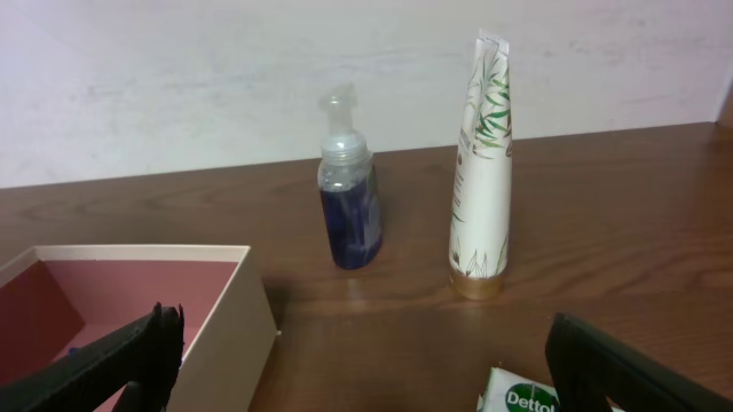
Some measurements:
What side-to-side motion aligns the claw with the small green-and-white Dettol packet? Roughly 89 mm right.
tcp to the small green-and-white Dettol packet along the approach axis, how far 79 mm more.
I'm aiming for the bottle seen at (347, 177): left or right from here? Should be left.
How should the TCP move vertically in its camera image, up or down, to point straight at the small green-and-white Dettol packet? Down, in its own frame.
tcp to the bottle seen at (347, 177) along the approach axis, how far That'd be 235 mm.
